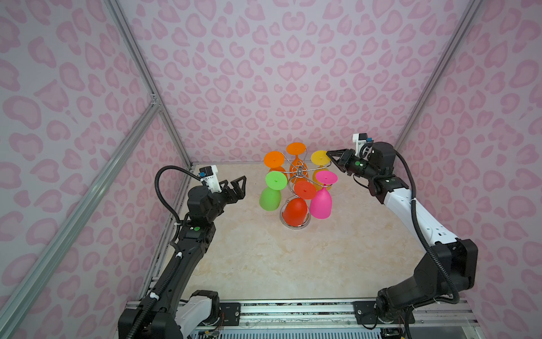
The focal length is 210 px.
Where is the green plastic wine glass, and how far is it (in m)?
(275, 181), 0.712 m
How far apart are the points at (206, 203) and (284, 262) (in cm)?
45.1
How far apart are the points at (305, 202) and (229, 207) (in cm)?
44.7
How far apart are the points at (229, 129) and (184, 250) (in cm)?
72.1
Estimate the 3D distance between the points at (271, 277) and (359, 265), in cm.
36.3
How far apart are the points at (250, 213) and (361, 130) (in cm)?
71.4
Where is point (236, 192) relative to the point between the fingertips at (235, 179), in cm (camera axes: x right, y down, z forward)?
2.1, 4.4, -8.3
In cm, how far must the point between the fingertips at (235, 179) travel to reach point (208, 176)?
13.3
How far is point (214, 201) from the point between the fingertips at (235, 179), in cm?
14.5
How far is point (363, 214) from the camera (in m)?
1.01
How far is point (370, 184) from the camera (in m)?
0.63
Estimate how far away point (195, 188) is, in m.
0.60
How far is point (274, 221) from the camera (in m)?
0.99
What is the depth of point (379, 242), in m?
0.93
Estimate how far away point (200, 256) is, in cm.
54.5
